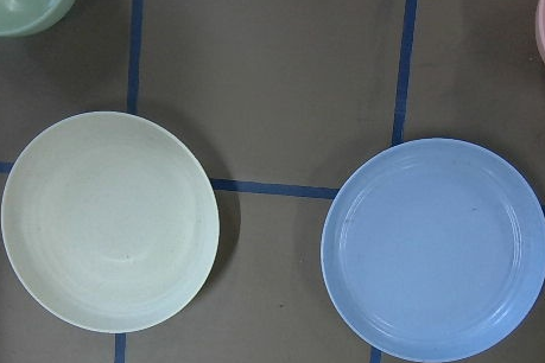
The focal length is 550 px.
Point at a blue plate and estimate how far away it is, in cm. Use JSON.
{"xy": [436, 235], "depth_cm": 50.8}
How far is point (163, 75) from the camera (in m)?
0.500
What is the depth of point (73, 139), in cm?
49.3
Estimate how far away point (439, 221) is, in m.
0.506
